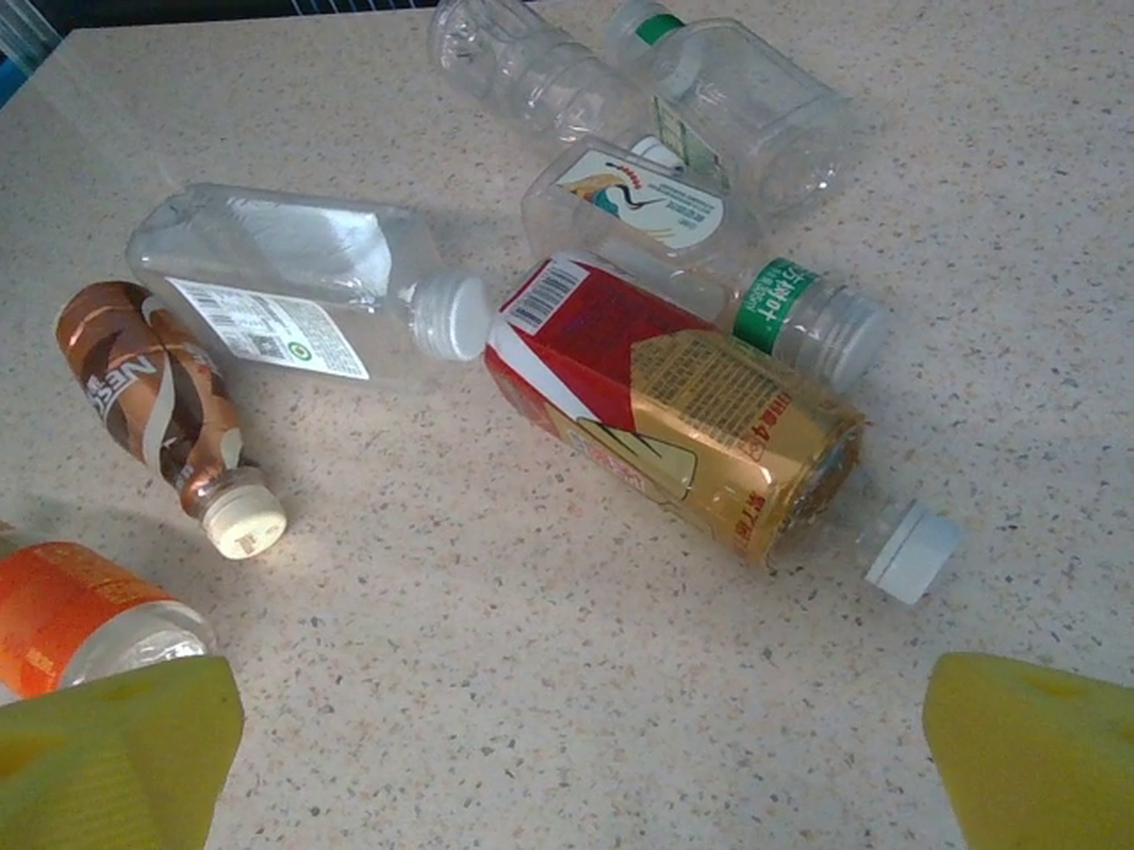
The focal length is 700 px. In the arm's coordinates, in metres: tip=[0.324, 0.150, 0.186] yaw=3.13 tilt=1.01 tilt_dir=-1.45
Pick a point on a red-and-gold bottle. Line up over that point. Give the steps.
Red-and-gold bottle: at (683, 417)
Spot straight below the gripper: (687, 784)
Gap right in the image ≈ 0.014 m
Gap up in the image ≈ 0.107 m
Image right, in the arm's axes = (cos(yaw), sin(yaw)) = (cos(3.13), sin(3.13)) = (-1.000, 0.012)
Image up, in the arm's axes = (-sin(yaw), cos(yaw)) = (-0.012, -1.000)
Move = gap right × image right + gap up × image up = 0.014 × (-1.000, 0.012) + 0.107 × (-0.012, -1.000) = (-0.015, -0.107) m
Goal = tip + move = (0.324, 0.150) + (-0.015, -0.107) = (0.309, 0.043) m
Length of the move = √((-0.015)² + (-0.107)²) = 0.108 m
Lined up before moving (within 0.02 m)? 0.108 ≥ 0.02, so no
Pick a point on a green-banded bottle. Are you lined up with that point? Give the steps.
Green-banded bottle: at (709, 232)
Spot straight below the gripper: (687, 784)
Gap right in the image ≈ 0.032 m
Gap up in the image ≈ 0.193 m
Image right, in the arm's axes = (cos(yaw), sin(yaw)) = (cos(3.13), sin(3.13)) = (-1.000, 0.012)
Image up, in the arm's axes = (-sin(yaw), cos(yaw)) = (-0.012, -1.000)
Move = gap right × image right + gap up × image up = 0.032 × (-1.000, 0.012) + 0.193 × (-0.012, -1.000) = (-0.034, -0.193) m
Goal = tip + move = (0.324, 0.150) + (-0.034, -0.193) = (0.290, -0.043) m
Length of the move = √((-0.034)² + (-0.193)²) = 0.196 m
Lined up (within 0.02 m)? 0.196 ≥ 0.02, so no
